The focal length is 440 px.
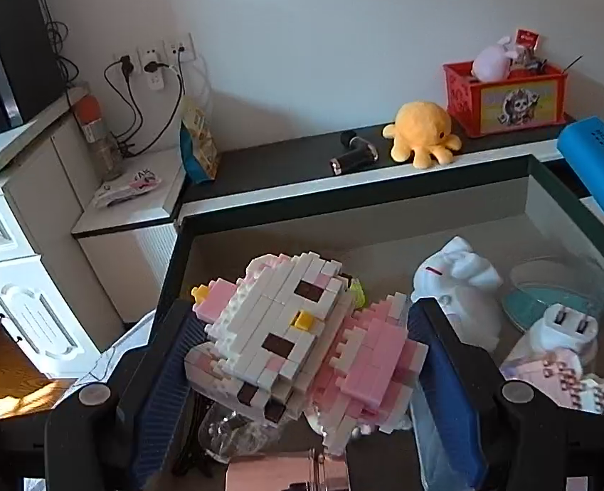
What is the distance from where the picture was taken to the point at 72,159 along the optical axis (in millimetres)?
1085

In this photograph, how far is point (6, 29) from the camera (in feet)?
2.693

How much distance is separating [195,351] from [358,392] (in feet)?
0.129

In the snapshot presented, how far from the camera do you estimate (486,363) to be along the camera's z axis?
0.289 ft

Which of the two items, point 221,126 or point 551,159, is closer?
point 551,159

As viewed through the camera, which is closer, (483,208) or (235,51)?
(483,208)

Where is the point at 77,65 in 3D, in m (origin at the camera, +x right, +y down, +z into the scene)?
(-0.702, -0.540, 1.145)

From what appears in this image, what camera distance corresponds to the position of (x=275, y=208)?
0.325 meters

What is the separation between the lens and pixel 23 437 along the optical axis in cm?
6.7

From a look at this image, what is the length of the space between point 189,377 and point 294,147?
121.3 centimetres

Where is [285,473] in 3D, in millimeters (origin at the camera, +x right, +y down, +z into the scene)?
(-7, 96, 166)

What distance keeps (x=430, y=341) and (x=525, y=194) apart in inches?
10.97

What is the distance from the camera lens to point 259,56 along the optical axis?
3.860ft

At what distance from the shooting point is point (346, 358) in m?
0.095

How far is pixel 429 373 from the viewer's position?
0.320ft

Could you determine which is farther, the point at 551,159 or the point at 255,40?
the point at 255,40

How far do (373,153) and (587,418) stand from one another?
1.050 m

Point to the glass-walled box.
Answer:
(382, 227)
